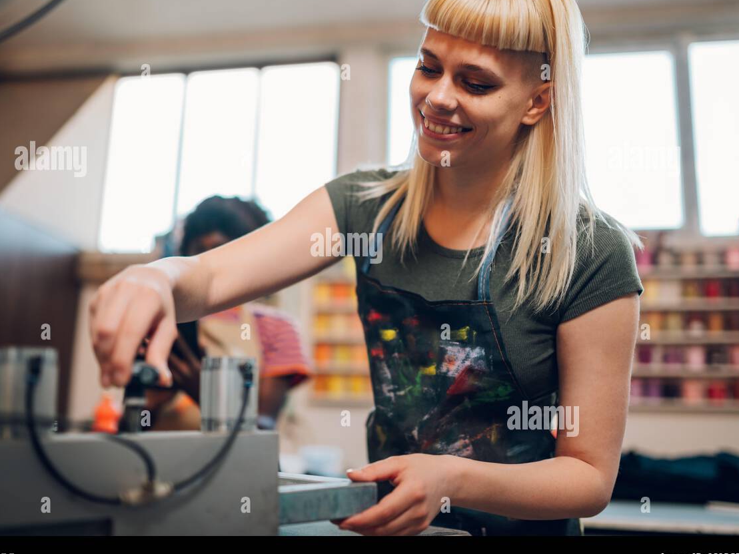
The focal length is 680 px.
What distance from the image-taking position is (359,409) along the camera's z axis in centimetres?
387

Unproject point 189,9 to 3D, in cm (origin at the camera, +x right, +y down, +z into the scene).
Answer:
(-116, -172, 434)

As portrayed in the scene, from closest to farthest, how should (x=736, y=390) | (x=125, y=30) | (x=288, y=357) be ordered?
1. (x=288, y=357)
2. (x=736, y=390)
3. (x=125, y=30)

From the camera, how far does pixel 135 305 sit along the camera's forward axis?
54 cm

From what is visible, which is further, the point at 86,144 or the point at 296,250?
the point at 86,144

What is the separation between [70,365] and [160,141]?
1.67 metres

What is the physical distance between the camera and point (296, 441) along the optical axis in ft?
12.5

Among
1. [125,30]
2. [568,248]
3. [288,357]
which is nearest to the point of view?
[568,248]

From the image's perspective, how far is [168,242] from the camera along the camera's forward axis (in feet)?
6.77

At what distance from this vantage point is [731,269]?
3685mm

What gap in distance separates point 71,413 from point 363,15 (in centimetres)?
315

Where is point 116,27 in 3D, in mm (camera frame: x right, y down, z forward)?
(-1729, -1703, 4577)

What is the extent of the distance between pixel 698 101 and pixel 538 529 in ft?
13.0

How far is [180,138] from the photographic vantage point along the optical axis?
4.74m

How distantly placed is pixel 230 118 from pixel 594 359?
4.27m

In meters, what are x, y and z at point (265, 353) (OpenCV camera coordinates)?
(-0.31, 0.23, 2.01)

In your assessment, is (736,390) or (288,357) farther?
(736,390)

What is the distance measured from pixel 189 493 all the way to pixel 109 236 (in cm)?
453

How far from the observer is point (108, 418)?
1.82m

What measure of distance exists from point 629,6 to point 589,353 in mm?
4024

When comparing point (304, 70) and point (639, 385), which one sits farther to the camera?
point (304, 70)

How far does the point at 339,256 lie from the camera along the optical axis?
37.6 inches

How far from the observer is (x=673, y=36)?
4238 mm
